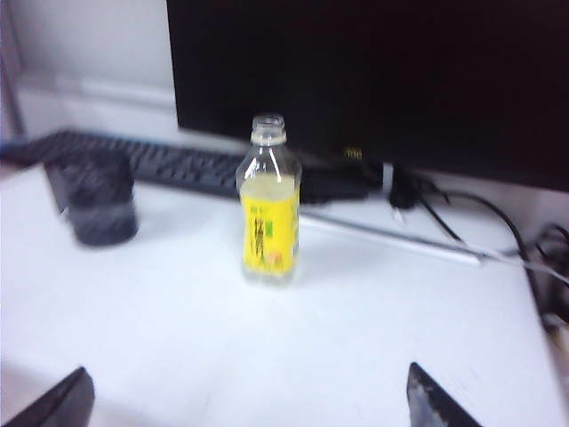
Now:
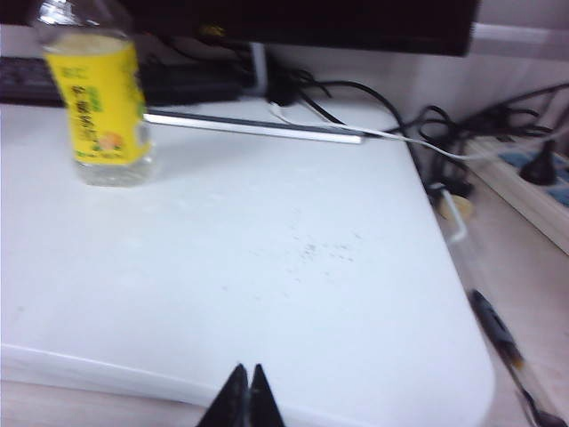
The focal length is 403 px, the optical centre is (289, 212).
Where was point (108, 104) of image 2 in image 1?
[277, 232]
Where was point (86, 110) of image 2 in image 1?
[260, 235]
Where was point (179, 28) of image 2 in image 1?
[325, 148]
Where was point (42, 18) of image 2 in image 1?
[243, 173]
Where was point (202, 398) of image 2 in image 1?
out of view
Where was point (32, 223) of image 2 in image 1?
[212, 317]
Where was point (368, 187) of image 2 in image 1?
[486, 318]
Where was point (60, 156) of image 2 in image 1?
[227, 251]
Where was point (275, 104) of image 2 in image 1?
[397, 209]
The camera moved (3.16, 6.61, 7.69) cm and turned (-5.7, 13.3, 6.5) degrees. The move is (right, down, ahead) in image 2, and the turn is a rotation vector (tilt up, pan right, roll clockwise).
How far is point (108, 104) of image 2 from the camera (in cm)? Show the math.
Same point in image 1: (277, 232)
Lens distortion: small
Without the rotation = (277, 232) rotated by (5.7, -13.3, -6.5) degrees = (181, 199)
Shift in y = 199 - 104 = 95 px
Pixels from centre = 199 - 212 = -13 px
Depth = (focal length × move down - pixels from centre × move ahead) / shift = (403 × 6.61 - (-13) × 7.69) / 95 = (2663.83 - (-99.97)) / 95 = 2763.8 / 95 = 29.1 cm
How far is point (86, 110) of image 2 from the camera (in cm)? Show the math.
Same point in image 1: (260, 235)
Lens distortion: small
Without the rotation = (260, 235) rotated by (5.7, -13.3, -6.5) degrees = (163, 204)
Shift in y = 204 - 110 = 94 px
Pixels from centre = 204 - 212 = -8 px
Depth = (focal length × move down - pixels from centre × move ahead) / shift = (403 × 6.61 - (-8) × 7.69) / 94 = (2663.83 - (-61.52)) / 94 = 2725.35 / 94 = 29.0 cm
